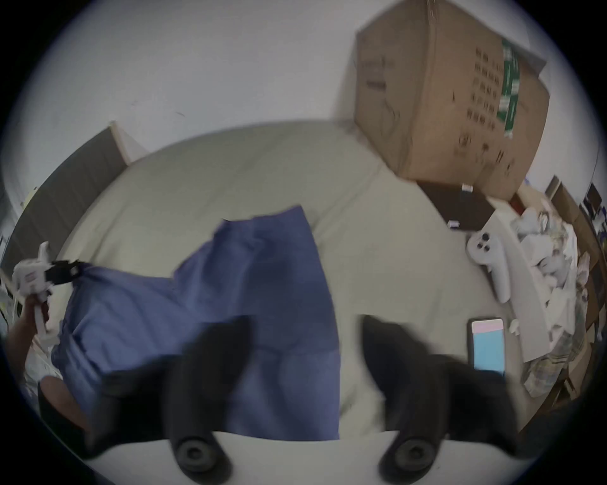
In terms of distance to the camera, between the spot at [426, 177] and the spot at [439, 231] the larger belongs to the spot at [426, 177].
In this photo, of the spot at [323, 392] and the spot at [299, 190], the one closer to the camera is the spot at [323, 392].
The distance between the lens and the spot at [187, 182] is 388 mm.
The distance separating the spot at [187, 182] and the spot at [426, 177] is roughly 601 mm.
